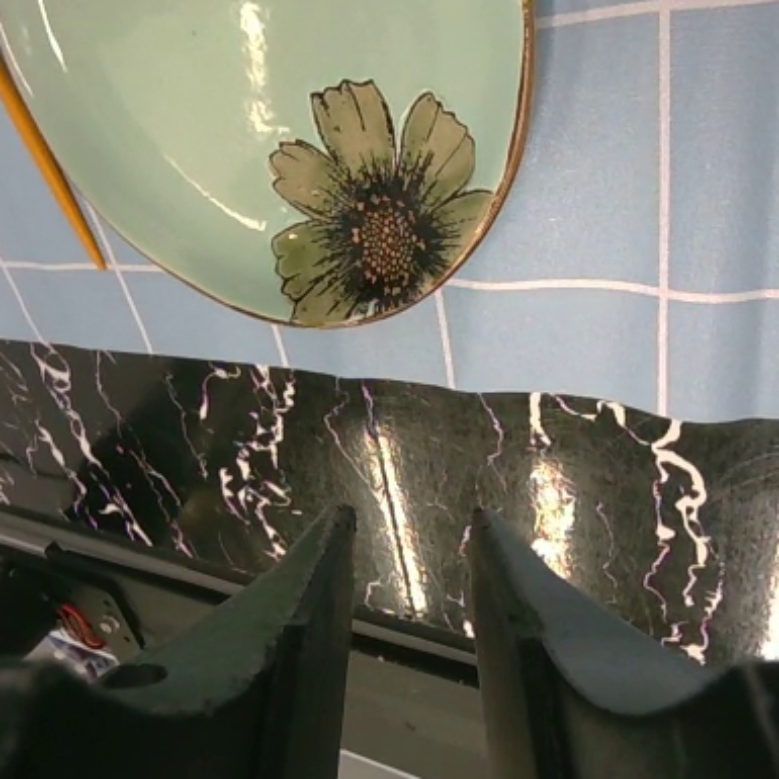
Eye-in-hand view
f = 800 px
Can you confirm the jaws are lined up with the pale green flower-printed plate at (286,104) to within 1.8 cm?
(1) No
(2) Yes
1
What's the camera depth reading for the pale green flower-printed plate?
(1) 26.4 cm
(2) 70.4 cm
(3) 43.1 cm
1
